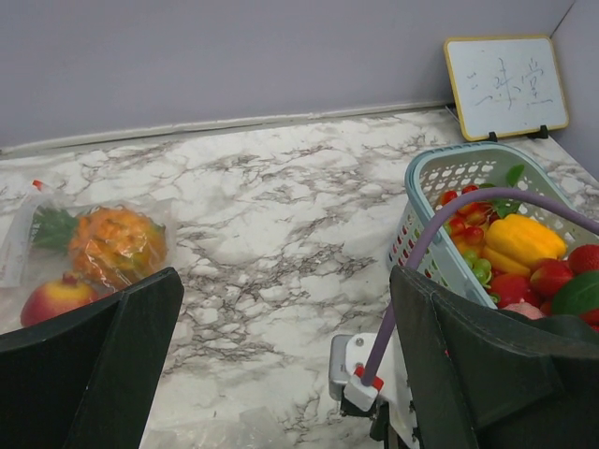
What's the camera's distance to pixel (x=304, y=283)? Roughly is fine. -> 52 centimeters.
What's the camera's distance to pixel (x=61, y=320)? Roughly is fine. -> 9 centimeters.
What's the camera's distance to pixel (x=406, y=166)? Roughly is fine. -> 70 centimeters.
